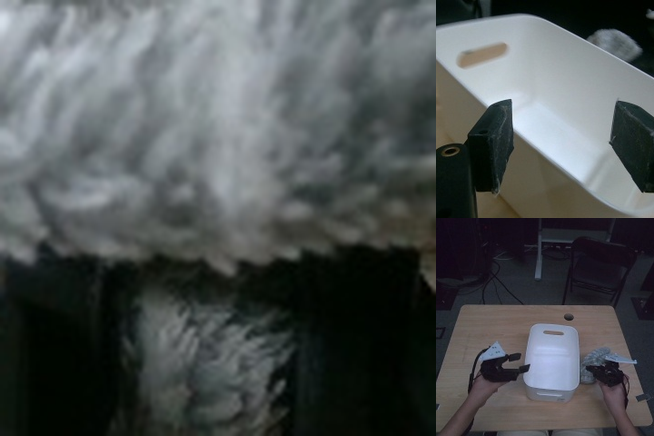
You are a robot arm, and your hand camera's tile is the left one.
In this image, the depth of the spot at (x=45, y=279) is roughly 77 millimetres.
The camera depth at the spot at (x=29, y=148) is 54 millimetres.
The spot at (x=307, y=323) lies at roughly 79 millimetres from the camera.
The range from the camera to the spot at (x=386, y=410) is 76 millimetres.
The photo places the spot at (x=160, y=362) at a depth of 80 millimetres.
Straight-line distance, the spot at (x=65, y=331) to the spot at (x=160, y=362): 9 millimetres.
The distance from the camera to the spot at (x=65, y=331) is 77 millimetres.
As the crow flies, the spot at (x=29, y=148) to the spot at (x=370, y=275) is 36 millimetres.
